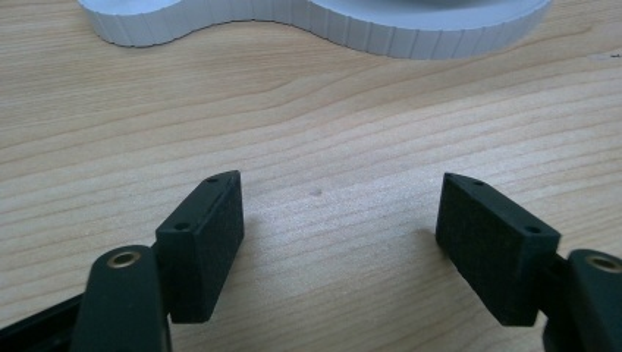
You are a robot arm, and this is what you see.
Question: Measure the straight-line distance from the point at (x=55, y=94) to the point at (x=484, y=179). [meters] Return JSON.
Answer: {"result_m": 0.180}

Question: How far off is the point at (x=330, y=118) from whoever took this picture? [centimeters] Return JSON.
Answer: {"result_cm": 13.1}

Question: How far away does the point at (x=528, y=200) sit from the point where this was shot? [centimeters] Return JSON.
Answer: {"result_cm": 11.4}

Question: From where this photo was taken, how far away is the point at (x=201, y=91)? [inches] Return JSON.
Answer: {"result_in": 5.4}

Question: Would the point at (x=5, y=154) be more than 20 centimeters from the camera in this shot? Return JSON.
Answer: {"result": false}

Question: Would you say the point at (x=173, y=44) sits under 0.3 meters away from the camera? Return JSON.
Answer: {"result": true}

